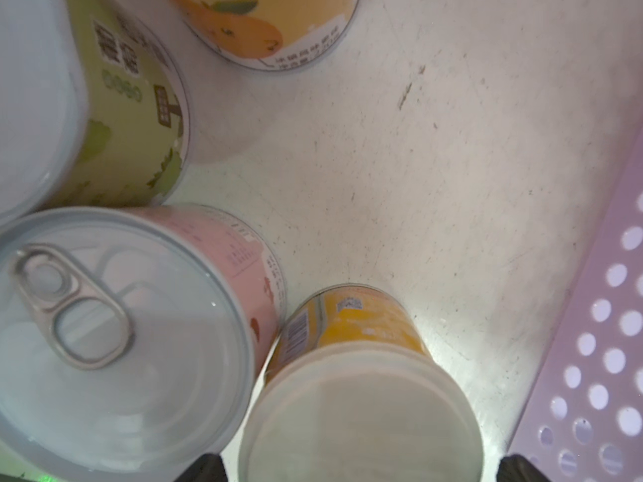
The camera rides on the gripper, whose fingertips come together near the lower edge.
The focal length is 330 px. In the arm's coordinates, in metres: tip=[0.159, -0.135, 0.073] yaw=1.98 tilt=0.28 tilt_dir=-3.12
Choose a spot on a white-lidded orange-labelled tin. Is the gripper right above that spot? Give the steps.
White-lidded orange-labelled tin: at (359, 431)
Where the gripper would land: (358, 473)
Offset right in the image ≈ 0.000 m
Offset up in the image ≈ 0.017 m
Image right, in the arm's axes = (cos(yaw), sin(yaw)) = (cos(1.98), sin(1.98)) = (-0.398, 0.917)
Image up, in the arm's axes = (-sin(yaw), cos(yaw)) = (-0.917, -0.398)
Move = offset right × image right + offset up × image up = 0.000 × (-0.398, 0.917) + 0.017 × (-0.917, -0.398) = (-0.016, -0.007) m
New position = tip + move = (0.159, -0.135) + (-0.016, -0.007) = (0.143, -0.142) m
Length of the move = √((-0.016)² + (-0.007)²) = 0.017 m
Lined up (within 0.02 m)? 0.017 < 0.02, so yes
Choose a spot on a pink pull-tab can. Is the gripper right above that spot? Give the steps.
Pink pull-tab can: at (104, 343)
Where the gripper would land: (358, 473)
Offset right in the image ≈ -0.065 m
Offset up in the image ≈ 0.038 m
Image right, in the arm's axes = (cos(yaw), sin(yaw)) = (cos(1.98), sin(1.98)) = (-0.398, 0.917)
Image up, in the arm's axes = (-sin(yaw), cos(yaw)) = (-0.917, -0.398)
Move = offset right × image right + offset up × image up = -0.065 × (-0.398, 0.917) + 0.038 × (-0.917, -0.398) = (-0.009, -0.075) m
New position = tip + move = (0.159, -0.135) + (-0.009, -0.075) = (0.150, -0.210) m
Length of the move = √((-0.009)² + (-0.075)²) = 0.076 m
Lined up (within 0.02 m)? 0.076 ≥ 0.02, so no
